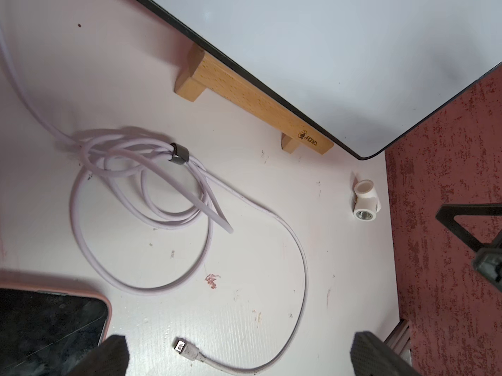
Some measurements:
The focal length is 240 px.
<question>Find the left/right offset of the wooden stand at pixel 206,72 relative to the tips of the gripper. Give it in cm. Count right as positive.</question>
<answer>-2.6</answer>
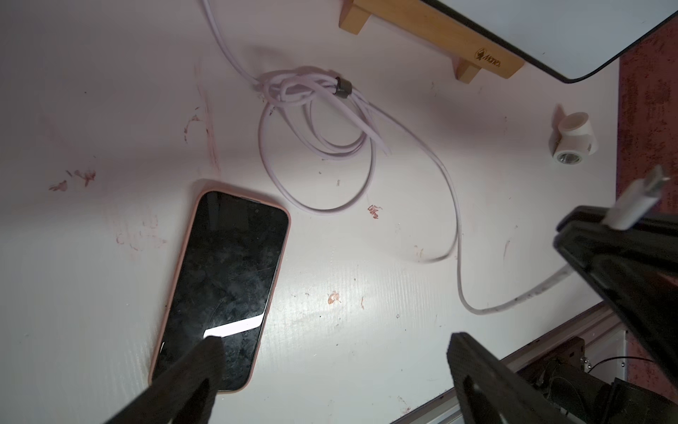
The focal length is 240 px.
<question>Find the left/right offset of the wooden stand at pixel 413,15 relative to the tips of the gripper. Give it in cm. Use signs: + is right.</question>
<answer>6.3</answer>
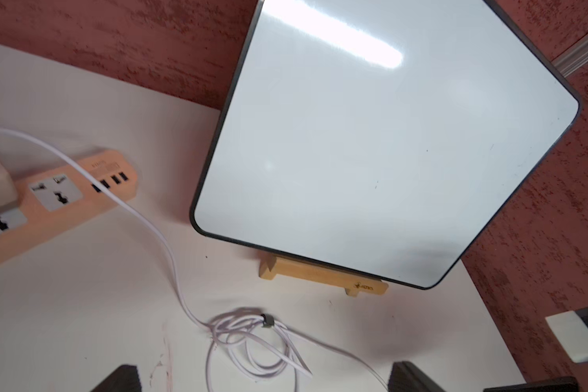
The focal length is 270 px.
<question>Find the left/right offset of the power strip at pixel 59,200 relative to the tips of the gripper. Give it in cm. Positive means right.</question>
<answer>-20.3</answer>
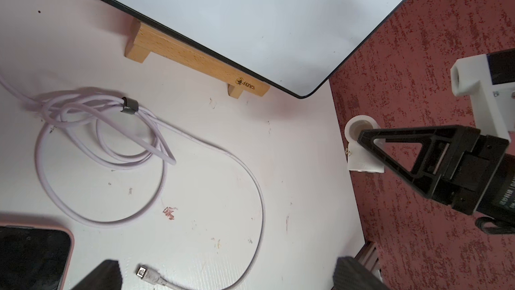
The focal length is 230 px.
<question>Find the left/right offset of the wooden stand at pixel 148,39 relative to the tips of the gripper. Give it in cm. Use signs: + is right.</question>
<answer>-7.6</answer>
